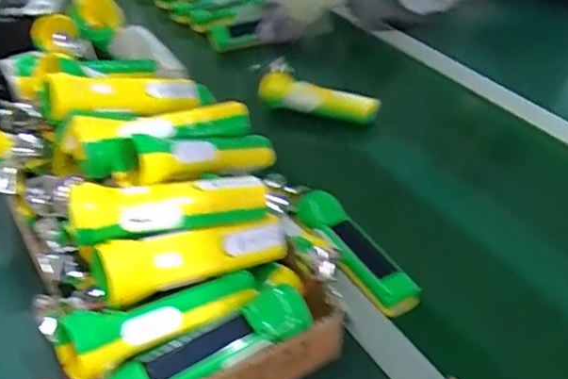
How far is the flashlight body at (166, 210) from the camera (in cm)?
49.7
